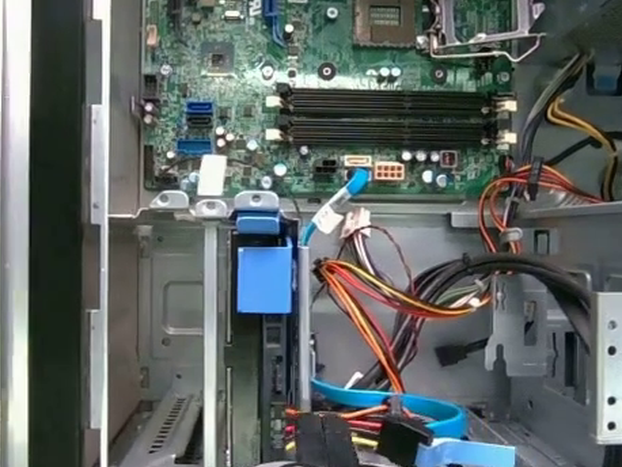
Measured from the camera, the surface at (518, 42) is 35.3 cm away.
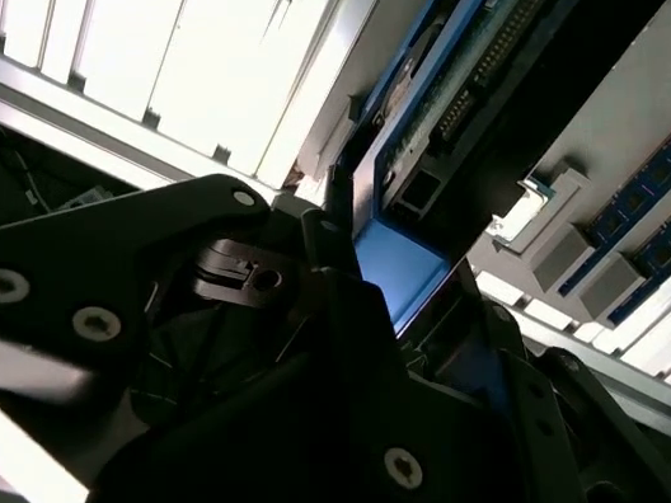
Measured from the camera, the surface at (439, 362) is 12.4 cm away.
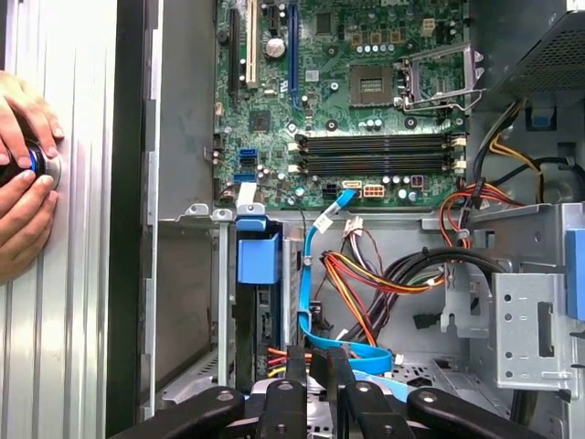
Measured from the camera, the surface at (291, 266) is 23.6 cm away.
